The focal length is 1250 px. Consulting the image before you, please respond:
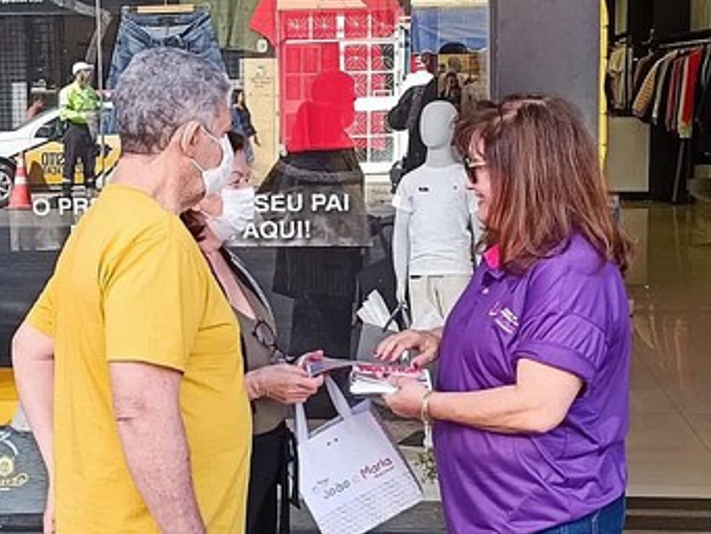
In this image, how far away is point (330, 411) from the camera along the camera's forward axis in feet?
10.0

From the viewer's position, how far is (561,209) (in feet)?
6.89

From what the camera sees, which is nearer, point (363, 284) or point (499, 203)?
point (499, 203)

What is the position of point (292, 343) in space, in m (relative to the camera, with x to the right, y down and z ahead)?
(-0.23, 0.27, 4.53)

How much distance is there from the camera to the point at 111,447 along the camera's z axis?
186 cm

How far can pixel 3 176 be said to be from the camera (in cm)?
480

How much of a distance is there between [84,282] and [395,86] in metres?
2.84

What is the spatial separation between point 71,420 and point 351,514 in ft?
2.48

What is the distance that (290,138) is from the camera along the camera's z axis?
4.64 metres

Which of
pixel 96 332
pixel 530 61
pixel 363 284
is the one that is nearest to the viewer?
pixel 96 332

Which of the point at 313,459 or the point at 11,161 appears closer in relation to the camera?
the point at 313,459

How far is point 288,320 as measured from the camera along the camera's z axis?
4.55 m

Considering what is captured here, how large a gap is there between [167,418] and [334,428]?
0.75 meters

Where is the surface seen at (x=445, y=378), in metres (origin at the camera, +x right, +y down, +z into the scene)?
(0.16, 0.20, 2.23)

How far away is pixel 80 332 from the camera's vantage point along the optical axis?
1852mm

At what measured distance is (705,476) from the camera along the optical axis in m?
4.47

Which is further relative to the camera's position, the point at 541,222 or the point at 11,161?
the point at 11,161

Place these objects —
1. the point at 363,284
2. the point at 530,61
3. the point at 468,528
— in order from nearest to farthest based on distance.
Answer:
the point at 468,528
the point at 530,61
the point at 363,284

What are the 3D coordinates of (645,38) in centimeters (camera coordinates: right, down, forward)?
(364, -287, 1590)

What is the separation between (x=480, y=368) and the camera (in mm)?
2136

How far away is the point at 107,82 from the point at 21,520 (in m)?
1.71

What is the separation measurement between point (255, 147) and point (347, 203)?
1.36 feet

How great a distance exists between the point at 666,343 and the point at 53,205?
3469 mm
